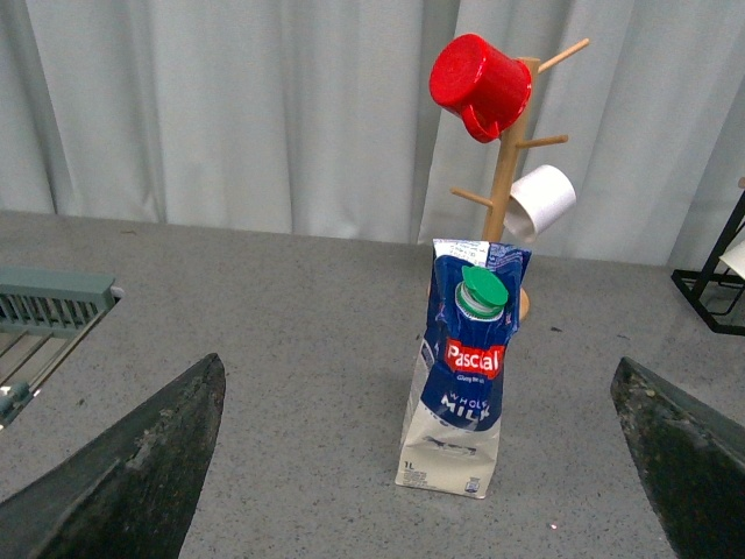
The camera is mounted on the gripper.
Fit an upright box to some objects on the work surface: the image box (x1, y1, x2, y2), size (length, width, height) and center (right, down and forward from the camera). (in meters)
1. blue milk carton: [396, 240, 531, 498]; [0.073, 0.069, 0.200]; [0.060, 0.082, 0.334] m

